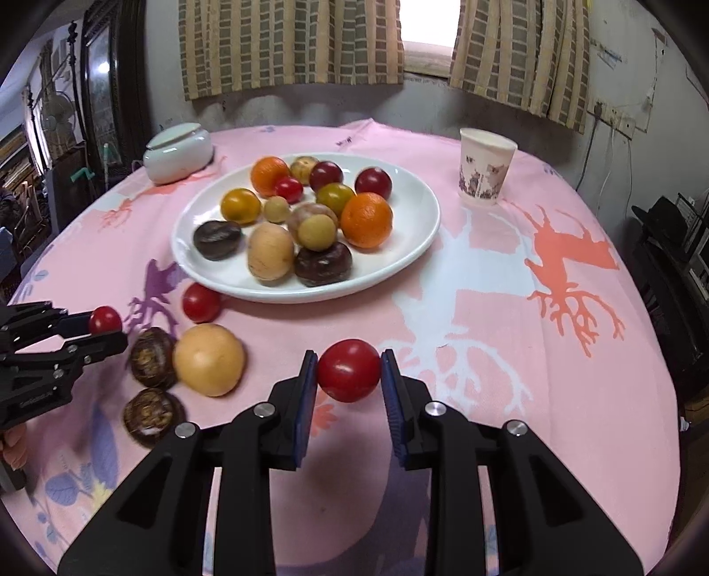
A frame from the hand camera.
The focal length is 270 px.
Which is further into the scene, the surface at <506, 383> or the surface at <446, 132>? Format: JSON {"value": "surface at <446, 132>"}
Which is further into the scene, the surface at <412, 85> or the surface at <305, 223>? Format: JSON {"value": "surface at <412, 85>"}
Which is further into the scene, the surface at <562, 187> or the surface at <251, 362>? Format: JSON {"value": "surface at <562, 187>"}
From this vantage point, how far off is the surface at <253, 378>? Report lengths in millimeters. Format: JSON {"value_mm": 156}
